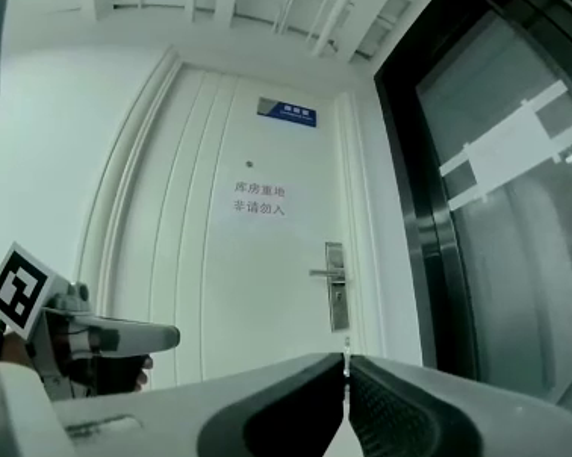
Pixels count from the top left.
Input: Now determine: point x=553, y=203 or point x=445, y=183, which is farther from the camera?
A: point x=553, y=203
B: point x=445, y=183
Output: B
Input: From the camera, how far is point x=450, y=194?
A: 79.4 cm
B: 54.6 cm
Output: A
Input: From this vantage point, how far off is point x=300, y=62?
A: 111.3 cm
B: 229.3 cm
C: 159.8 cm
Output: A
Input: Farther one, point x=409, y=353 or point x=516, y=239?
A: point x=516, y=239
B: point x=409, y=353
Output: B
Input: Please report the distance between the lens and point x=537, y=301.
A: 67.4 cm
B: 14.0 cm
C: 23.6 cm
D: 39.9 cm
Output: D
